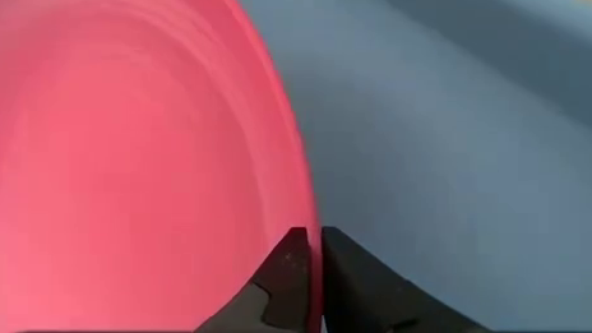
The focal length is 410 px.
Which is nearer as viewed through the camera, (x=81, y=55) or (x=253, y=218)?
(x=253, y=218)

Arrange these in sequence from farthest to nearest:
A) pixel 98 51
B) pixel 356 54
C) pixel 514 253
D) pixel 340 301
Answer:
pixel 356 54
pixel 98 51
pixel 514 253
pixel 340 301

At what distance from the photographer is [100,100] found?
0.14 m

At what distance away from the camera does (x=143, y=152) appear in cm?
13.7

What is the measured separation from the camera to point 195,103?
0.13 meters

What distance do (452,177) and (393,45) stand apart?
57 mm

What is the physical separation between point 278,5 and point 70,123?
10.8 cm

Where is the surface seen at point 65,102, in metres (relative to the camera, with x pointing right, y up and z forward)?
(-0.087, 0.024, 0.151)

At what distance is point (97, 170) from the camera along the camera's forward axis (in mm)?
144

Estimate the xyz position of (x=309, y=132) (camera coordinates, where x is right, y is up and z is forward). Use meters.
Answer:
(0.005, 0.014, 0.169)

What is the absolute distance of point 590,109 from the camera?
117mm

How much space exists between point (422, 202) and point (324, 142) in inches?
1.79

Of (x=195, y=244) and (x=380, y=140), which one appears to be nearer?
(x=195, y=244)

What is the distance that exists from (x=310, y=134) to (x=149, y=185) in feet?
0.22

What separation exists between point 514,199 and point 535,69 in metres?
0.04

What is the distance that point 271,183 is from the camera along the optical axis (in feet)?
0.38

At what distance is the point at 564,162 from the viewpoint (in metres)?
0.12

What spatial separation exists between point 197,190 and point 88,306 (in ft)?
0.20

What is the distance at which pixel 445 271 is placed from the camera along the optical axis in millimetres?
128

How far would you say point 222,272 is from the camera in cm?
12.4

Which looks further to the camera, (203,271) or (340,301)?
(203,271)

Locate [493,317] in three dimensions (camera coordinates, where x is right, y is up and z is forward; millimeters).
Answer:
(56, -43, 118)

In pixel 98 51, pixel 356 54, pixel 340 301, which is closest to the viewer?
pixel 340 301
